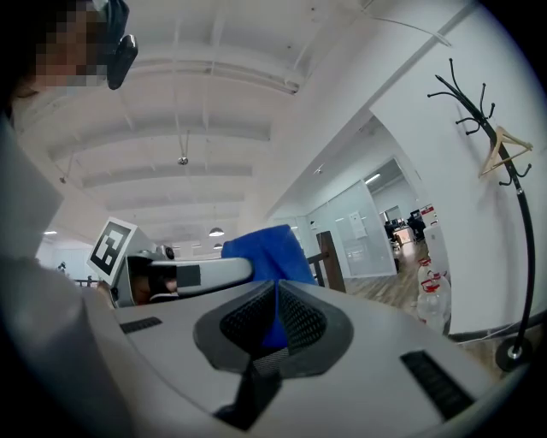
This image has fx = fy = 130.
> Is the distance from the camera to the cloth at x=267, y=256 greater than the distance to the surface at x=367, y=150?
no
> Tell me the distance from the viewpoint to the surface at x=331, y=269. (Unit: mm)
The depth is 1521 mm.
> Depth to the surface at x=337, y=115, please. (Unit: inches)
About 44.0 in.
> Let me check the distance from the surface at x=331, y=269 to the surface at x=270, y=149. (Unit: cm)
It comes to 255.7 cm.
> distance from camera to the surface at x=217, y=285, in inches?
The depth is 4.2 in.
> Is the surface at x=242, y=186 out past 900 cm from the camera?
no
